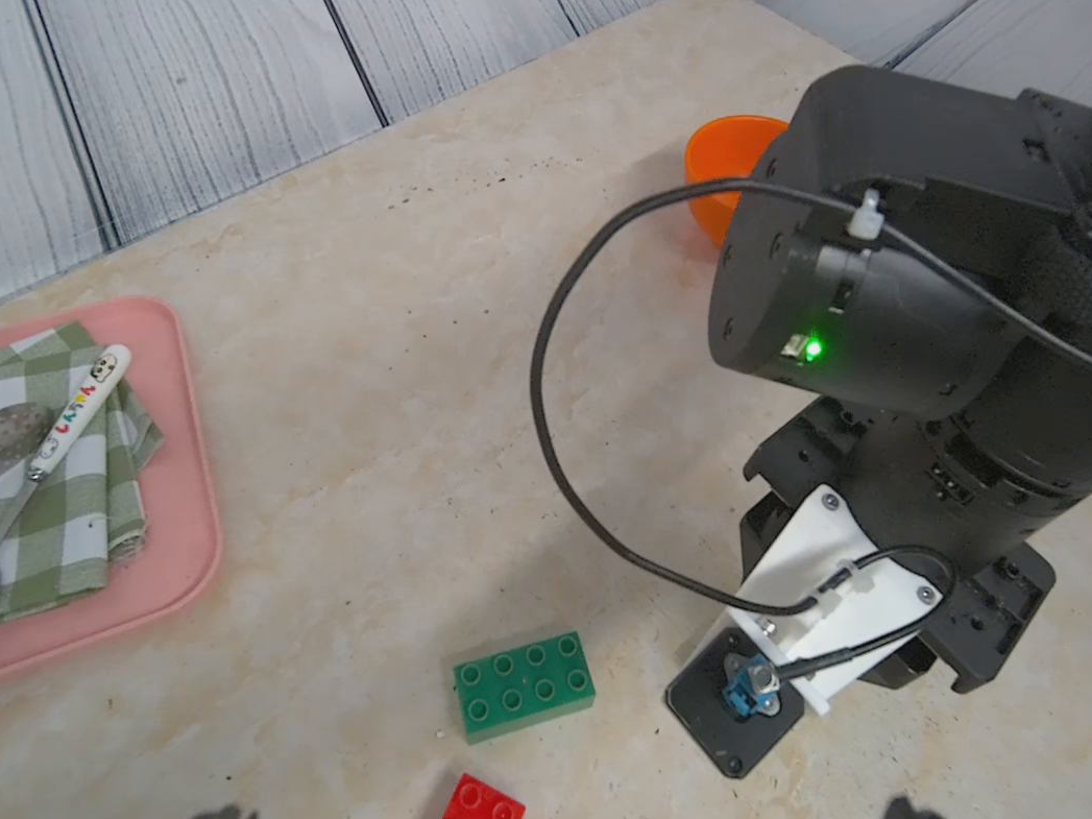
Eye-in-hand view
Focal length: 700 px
<question>Please tell me how long the dark green brick seen at <531, 683> is. I need it in centimetres. Number only.</question>
<answer>6.2</answer>
